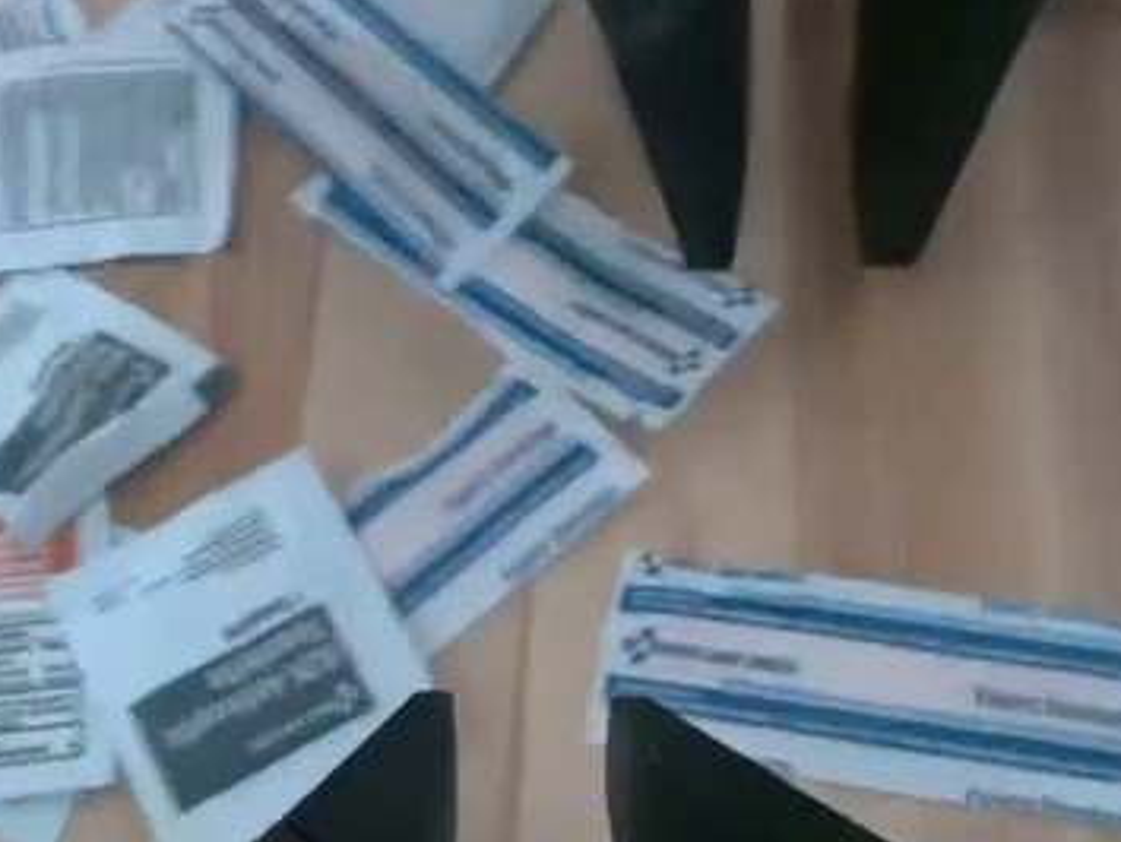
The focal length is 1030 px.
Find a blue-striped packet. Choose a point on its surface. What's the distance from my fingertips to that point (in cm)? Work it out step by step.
Where the fingertips would meet: at (534, 731), depth ~ 10.9 cm
Blue-striped packet: at (951, 697), depth ~ 16.5 cm
Forward = object depth - fingertip depth = 16.5 - 10.9 = 5.6 cm
Right of the fingertips ~ 7.3 cm
Down from the fingertips ~ 0.4 cm
Distance = sqrt(forward**2 + right**2 + down**2) = sqrt(5.6**2 + 7.3**2 + 0.4**2) = 9.2 cm
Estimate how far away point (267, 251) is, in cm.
20.1
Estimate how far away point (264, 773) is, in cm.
17.4
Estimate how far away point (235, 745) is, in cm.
17.5
